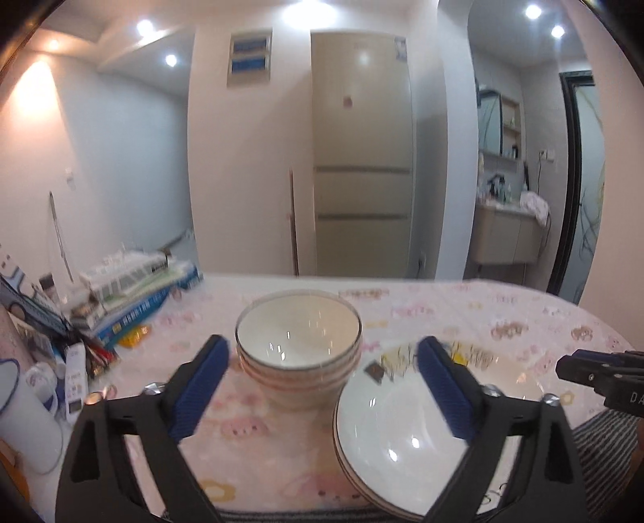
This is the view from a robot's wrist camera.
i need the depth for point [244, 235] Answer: about 1.73 m
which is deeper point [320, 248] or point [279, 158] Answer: point [279, 158]
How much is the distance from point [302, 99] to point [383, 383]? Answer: about 1.74 m
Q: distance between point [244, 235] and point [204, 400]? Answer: about 1.75 m
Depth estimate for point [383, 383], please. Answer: about 0.23 m
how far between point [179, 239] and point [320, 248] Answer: about 3.01 m
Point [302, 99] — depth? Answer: about 1.41 m
